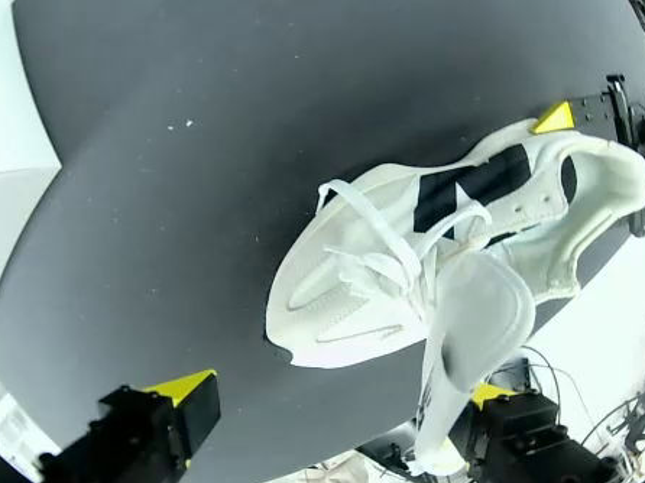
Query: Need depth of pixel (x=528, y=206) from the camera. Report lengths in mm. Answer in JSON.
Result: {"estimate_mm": 127}
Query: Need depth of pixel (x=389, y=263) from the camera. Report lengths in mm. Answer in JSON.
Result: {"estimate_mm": 147}
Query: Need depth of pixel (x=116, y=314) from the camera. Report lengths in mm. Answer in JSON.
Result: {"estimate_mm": 219}
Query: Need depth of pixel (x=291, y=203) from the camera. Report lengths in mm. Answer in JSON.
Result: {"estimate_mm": 212}
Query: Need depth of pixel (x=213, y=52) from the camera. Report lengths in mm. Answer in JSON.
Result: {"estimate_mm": 179}
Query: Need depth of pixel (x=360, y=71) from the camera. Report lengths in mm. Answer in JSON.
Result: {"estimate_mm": 193}
